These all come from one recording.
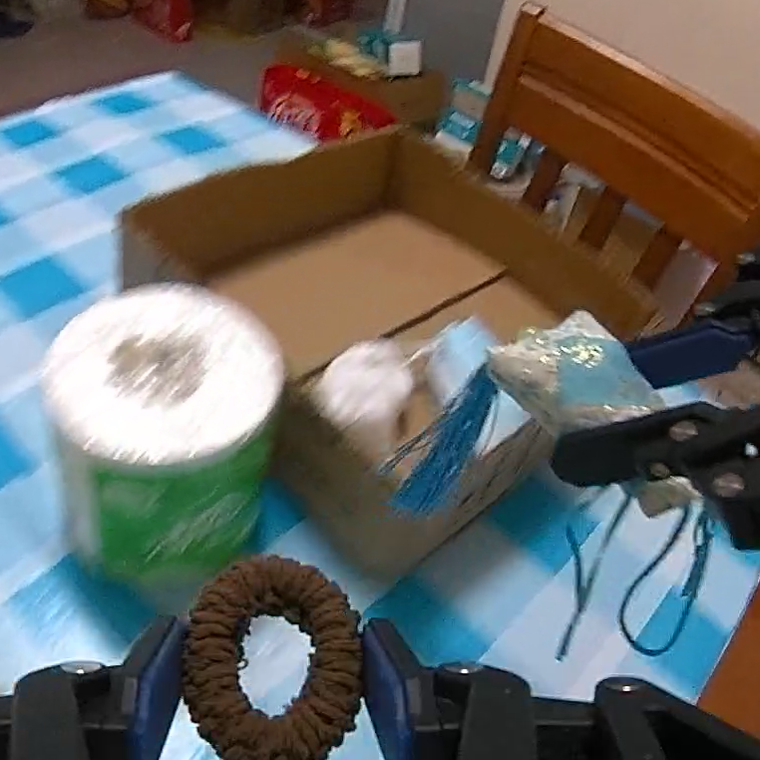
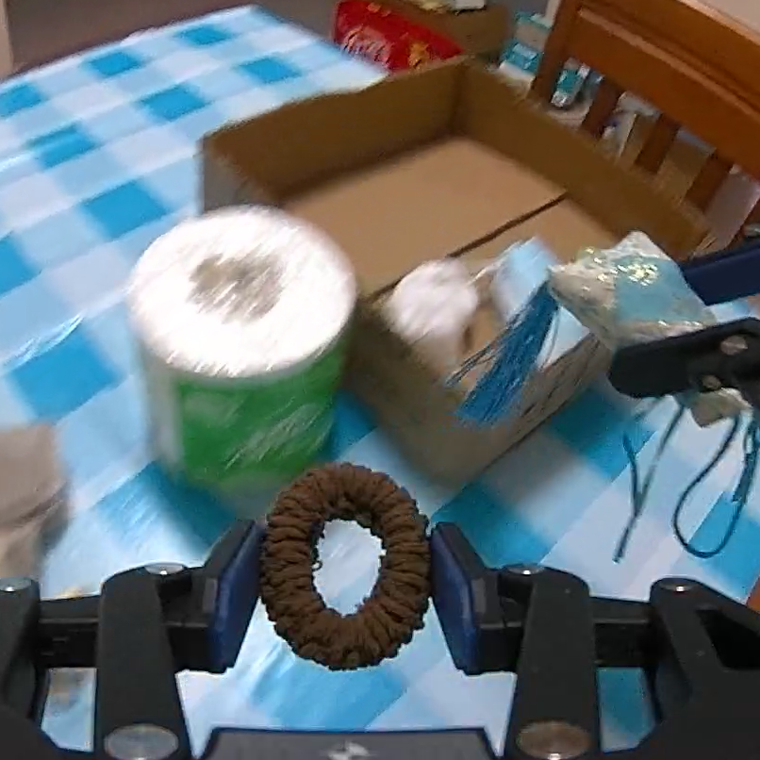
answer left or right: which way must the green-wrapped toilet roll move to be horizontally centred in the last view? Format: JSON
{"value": "right"}
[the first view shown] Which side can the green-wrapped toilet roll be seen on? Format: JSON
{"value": "left"}
